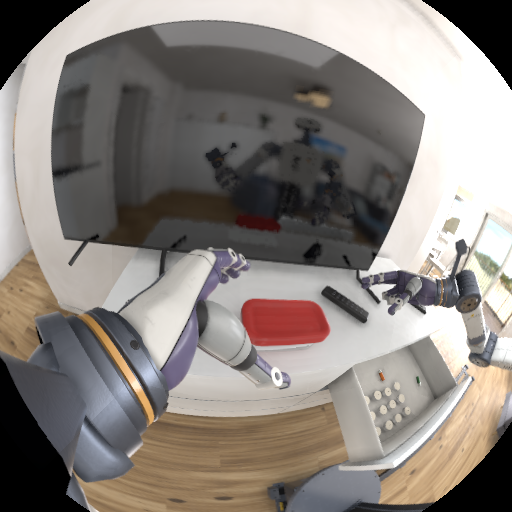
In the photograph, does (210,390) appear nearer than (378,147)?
Yes

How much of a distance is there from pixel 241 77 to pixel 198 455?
4.484ft

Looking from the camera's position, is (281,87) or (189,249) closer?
(281,87)

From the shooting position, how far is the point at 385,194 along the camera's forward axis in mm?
434

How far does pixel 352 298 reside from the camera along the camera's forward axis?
0.509m

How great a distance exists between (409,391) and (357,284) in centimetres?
53.9

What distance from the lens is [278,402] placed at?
0.487 metres

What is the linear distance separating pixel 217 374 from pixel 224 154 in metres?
0.429

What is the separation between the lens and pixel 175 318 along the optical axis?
0.073m

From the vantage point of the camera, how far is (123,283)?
1.225ft

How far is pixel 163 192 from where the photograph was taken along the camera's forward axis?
0.376 m

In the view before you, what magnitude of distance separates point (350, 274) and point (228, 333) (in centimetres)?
65.0

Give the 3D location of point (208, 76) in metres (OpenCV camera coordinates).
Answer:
(-0.099, -0.372, 0.242)

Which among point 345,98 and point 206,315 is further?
point 345,98

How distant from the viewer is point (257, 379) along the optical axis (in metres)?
0.112

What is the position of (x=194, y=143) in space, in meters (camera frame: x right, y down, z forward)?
(-0.131, -0.240, 0.326)

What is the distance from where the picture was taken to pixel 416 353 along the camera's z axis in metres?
0.540

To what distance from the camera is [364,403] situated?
29.9 cm

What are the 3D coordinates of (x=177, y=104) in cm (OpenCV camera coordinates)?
(-16.5, -31.9, 26.9)

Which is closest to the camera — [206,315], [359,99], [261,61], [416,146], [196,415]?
[206,315]

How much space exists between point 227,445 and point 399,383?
2.747 ft

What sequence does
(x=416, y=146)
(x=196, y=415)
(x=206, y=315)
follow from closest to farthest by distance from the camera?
(x=206, y=315), (x=416, y=146), (x=196, y=415)

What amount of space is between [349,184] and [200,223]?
396mm
